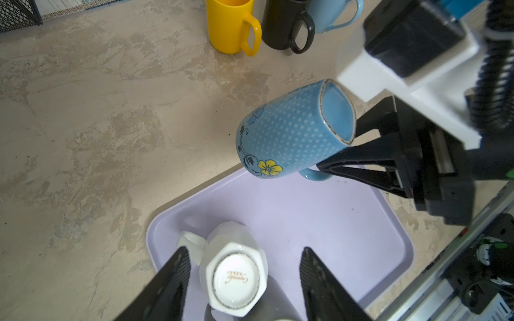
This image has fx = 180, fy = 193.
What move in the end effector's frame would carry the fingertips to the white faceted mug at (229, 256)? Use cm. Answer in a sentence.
The gripper should go 1.8 centimeters left, 7.1 centimeters down and 5.1 centimeters forward.
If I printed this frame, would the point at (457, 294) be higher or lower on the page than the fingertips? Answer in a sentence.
The point at (457, 294) is lower in the frame.
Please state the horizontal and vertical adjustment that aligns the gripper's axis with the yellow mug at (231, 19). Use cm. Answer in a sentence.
I'd say 2.7 centimeters left and 14.1 centimeters up.
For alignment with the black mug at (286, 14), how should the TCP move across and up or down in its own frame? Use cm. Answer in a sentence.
The sideways and vertical offset from the gripper's axis to the black mug at (286, 14) is 6.7 centimeters right and 15.3 centimeters up.
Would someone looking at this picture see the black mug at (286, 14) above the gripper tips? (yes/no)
Yes.
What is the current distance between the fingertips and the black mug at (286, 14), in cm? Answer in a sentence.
The gap is 36.2 centimeters.
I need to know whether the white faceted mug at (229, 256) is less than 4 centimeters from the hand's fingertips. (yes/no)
No
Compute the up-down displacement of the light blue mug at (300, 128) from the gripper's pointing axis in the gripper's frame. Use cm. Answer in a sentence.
It's 4.4 centimeters up.
